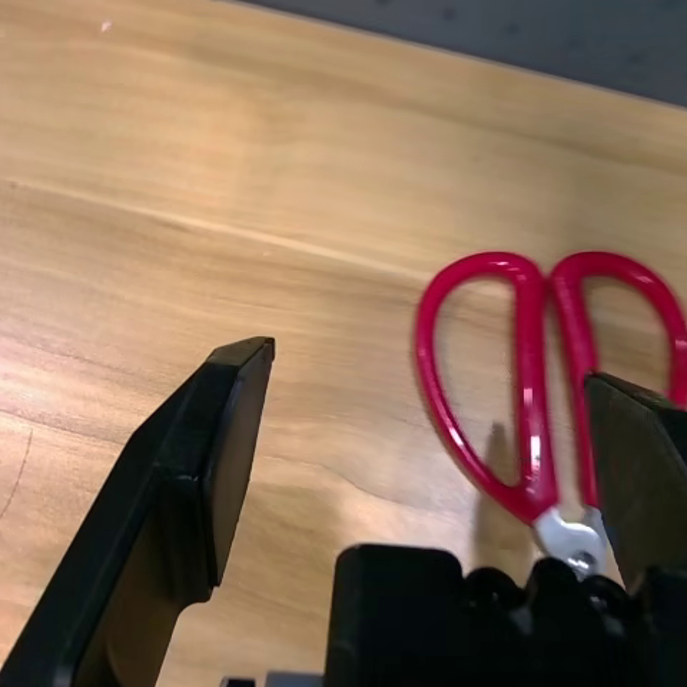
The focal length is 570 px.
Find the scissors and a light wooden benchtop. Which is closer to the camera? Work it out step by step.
Scissors: at (533, 500), depth ≈ 14.8 cm
Light wooden benchtop: at (182, 178), depth ≈ 18.7 cm
Comparison: 14.8 < 18.7
Answer: scissors
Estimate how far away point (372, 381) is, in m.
0.165
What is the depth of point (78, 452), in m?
0.157
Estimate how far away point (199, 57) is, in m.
0.203
